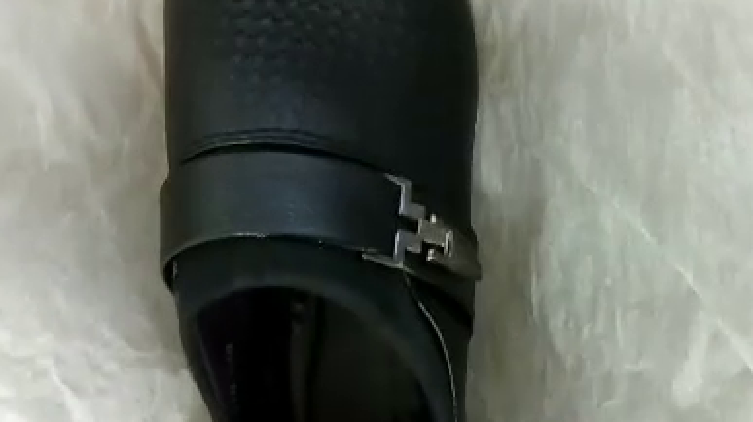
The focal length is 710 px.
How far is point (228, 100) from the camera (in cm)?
17.3
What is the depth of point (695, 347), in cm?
15.8
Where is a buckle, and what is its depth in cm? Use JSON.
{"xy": [423, 230], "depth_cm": 18.0}
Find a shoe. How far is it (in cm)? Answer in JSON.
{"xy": [316, 148], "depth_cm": 17.3}
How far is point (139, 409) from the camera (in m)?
0.20
